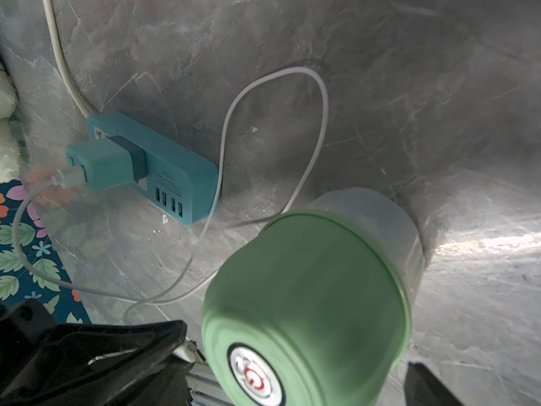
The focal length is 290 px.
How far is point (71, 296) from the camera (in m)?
0.70
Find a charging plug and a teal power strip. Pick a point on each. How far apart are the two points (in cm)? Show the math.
Charging plug: at (111, 158), depth ≈ 23.6 cm
Teal power strip: at (177, 183), depth ≈ 24.3 cm
Gap across the image ≈ 5.5 cm
Depth gap = 24.3 − 23.6 = 0.7 cm
Distance = √(gap across the image² + depth gap²) = √(5.5² + 0.7²) = 5.5 cm
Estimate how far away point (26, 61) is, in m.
0.41
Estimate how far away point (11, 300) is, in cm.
61.9
